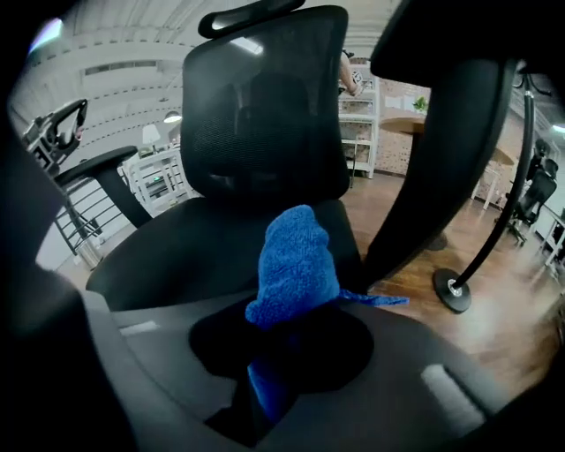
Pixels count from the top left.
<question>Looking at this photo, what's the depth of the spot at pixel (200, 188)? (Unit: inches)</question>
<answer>14.6 in</answer>
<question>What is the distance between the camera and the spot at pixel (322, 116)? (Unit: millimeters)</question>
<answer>213 mm</answer>
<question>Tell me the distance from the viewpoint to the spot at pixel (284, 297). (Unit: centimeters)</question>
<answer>6.7 cm</answer>
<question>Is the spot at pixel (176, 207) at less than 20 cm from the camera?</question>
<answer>no</answer>
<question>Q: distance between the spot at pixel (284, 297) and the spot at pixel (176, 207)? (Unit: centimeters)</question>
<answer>41.9 cm</answer>
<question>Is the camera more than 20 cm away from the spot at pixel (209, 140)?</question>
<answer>yes</answer>
